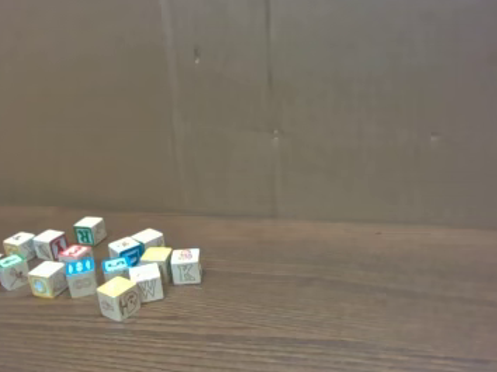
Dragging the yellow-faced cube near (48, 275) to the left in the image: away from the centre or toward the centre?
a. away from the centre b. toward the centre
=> a. away from the centre
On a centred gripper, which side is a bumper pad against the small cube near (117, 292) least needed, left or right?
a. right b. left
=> a. right
